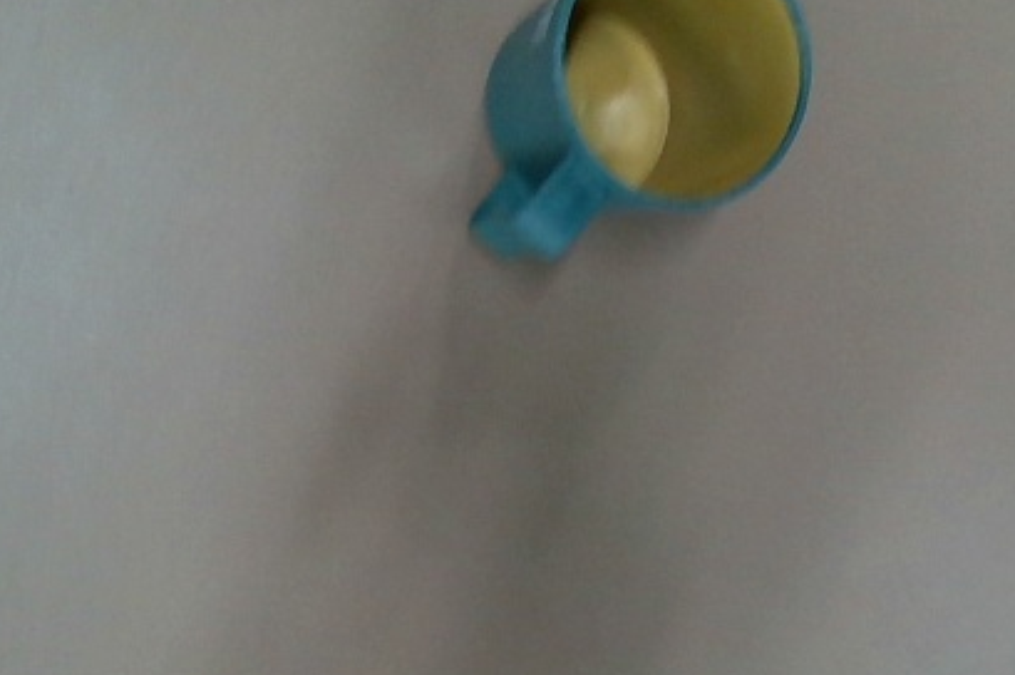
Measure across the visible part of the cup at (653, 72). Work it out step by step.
Real size: about 11.2 cm
Opposite edges: (489, 127), (802, 23)
Size in the image = sqrt((802 - 489)^2 + (127 - 23)^2) = 330 px
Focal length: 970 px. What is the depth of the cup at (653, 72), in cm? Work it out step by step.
Depth = focal length * real size / size in the image = 970 * 11.2 / 330 = 32.9 cm
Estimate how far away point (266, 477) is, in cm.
34.6
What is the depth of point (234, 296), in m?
0.33
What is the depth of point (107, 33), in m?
0.30
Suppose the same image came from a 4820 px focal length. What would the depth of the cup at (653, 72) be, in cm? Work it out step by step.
Depth = focal length * real size / size in the image = 4820 * 11.2 / 330 = 163.6 cm
